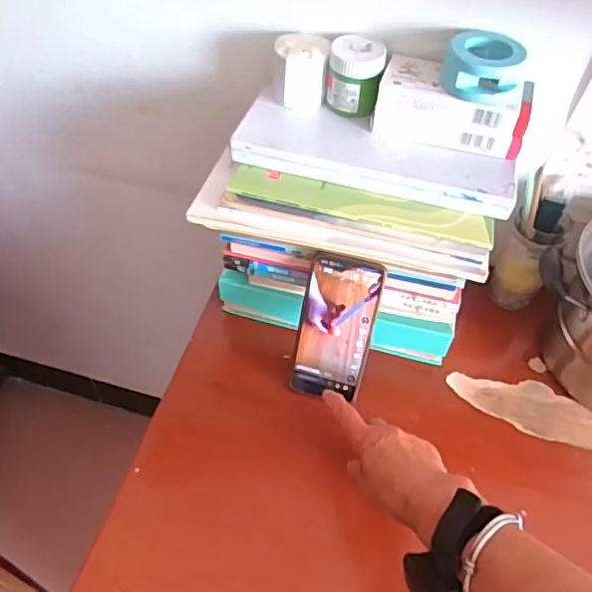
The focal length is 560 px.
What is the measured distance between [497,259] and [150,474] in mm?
474

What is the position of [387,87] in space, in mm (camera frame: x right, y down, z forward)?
(90, -206, 555)

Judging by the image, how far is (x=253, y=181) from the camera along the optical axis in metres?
0.568

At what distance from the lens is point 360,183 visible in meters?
0.548

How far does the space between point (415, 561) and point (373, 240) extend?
277 millimetres

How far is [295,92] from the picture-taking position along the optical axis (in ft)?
1.949

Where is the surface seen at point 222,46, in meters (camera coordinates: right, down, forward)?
(-0.083, -0.284, 0.641)

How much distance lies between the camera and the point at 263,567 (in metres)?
0.529

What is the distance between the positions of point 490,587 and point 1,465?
1.170 metres

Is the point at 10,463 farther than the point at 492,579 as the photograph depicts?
Yes

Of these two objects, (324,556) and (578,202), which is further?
(578,202)

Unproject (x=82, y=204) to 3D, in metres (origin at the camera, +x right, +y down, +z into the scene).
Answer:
(-0.353, -0.151, 0.929)

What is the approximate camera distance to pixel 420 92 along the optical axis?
0.549 m

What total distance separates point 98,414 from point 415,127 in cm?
116.9

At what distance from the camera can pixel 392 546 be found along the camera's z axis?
54.7cm

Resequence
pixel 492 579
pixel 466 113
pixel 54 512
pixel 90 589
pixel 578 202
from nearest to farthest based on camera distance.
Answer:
pixel 492 579 → pixel 90 589 → pixel 466 113 → pixel 578 202 → pixel 54 512

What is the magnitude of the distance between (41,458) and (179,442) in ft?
2.784

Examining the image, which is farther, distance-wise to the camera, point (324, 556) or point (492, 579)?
point (324, 556)

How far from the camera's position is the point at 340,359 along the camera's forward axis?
1.986 feet

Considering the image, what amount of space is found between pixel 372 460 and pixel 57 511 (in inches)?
38.88

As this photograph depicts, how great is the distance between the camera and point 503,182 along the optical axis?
21.08 inches

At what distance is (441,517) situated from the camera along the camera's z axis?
1.377 feet

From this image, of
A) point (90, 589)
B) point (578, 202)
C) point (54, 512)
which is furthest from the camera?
point (54, 512)
